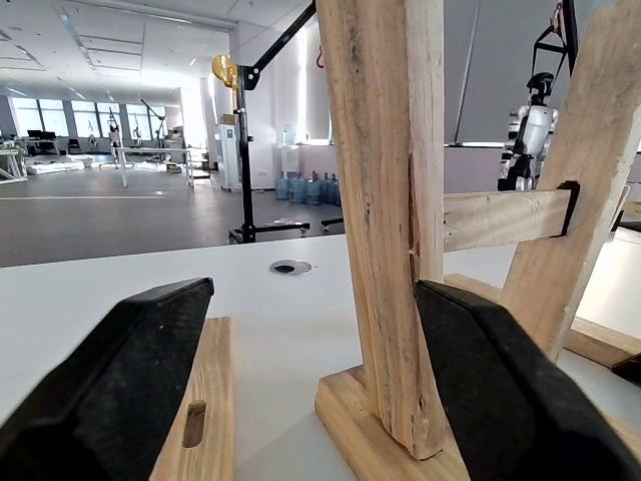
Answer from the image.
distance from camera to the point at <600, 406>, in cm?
Estimated at 21 cm.
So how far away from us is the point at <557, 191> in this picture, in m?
It's about 0.15 m away.
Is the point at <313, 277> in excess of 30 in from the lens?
nope
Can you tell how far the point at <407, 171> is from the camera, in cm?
It's roughly 10 cm from the lens.
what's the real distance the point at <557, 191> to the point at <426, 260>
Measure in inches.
Roughly 4 in.
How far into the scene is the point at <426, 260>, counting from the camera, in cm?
The camera is 11 cm from the point at <426, 260>.
